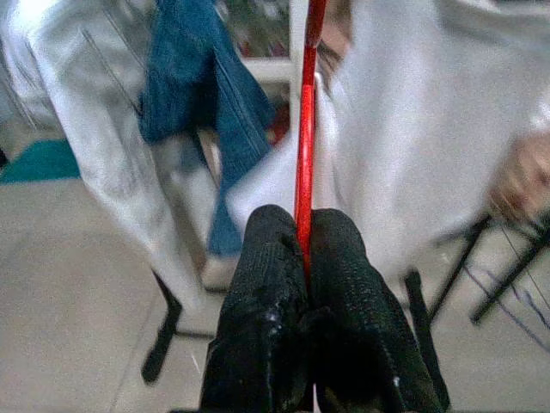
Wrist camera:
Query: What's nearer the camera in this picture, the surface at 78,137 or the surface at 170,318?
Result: surface at 78,137
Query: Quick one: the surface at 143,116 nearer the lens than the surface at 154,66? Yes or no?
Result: no
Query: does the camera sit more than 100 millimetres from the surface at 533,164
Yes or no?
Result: yes
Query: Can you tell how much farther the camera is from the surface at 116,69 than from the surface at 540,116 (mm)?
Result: 81
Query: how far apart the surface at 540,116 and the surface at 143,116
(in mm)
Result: 438
